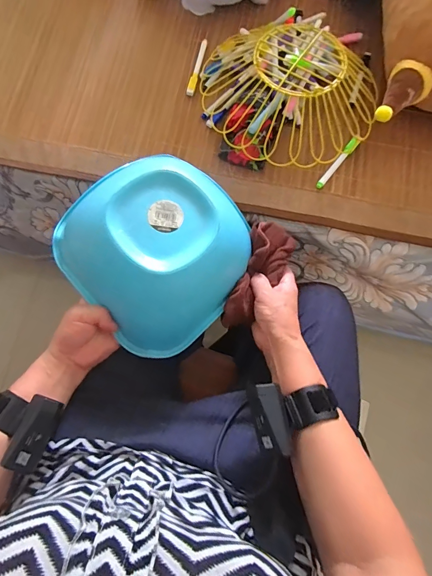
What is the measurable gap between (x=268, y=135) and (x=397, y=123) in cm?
23.7

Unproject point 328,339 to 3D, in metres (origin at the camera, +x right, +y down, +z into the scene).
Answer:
(0.153, 0.069, 0.494)

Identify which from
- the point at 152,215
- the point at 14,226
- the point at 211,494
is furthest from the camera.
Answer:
the point at 14,226

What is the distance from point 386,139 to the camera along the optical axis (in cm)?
56.5

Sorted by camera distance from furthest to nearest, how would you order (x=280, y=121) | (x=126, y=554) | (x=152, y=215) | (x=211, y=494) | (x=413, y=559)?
(x=280, y=121) > (x=152, y=215) > (x=211, y=494) > (x=413, y=559) > (x=126, y=554)

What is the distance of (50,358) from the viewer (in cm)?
39.8

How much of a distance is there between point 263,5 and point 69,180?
48.2 centimetres

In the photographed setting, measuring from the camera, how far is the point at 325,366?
47.5 cm

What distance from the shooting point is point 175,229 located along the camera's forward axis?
16.11 inches

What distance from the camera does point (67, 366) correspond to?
1.320ft

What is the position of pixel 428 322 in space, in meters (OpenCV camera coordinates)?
(0.380, 0.059, 0.656)

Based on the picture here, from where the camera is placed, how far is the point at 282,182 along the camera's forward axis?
1.784 ft

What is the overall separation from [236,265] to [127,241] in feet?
0.498

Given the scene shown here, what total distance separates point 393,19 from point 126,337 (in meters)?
0.603

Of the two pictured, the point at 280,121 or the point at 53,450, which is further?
the point at 280,121

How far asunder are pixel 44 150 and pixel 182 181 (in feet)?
0.957

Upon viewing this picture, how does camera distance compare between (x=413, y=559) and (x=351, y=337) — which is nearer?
(x=413, y=559)

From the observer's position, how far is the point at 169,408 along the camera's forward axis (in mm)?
445

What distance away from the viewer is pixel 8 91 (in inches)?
21.25

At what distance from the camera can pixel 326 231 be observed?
547 mm

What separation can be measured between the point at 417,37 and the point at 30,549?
68.1cm

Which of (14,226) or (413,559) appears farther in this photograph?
(14,226)

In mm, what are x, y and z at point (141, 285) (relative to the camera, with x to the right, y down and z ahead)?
(-101, -5, 442)
